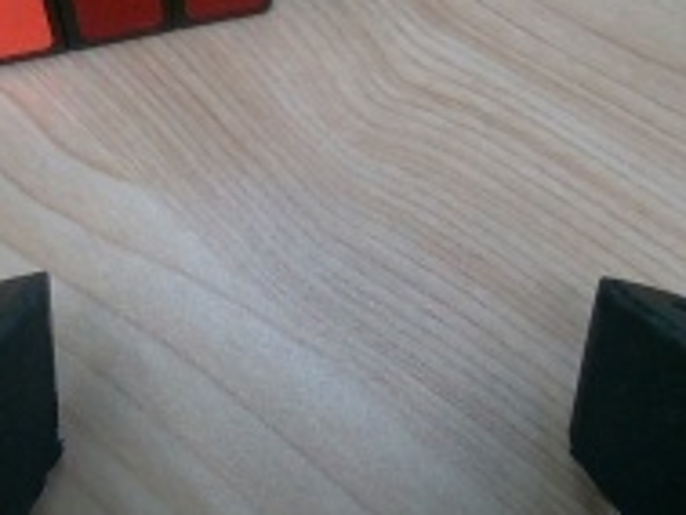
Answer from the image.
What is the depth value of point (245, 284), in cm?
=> 11.4 centimeters
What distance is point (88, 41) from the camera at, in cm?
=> 13.3 centimeters
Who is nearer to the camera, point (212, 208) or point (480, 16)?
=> Point (212, 208)
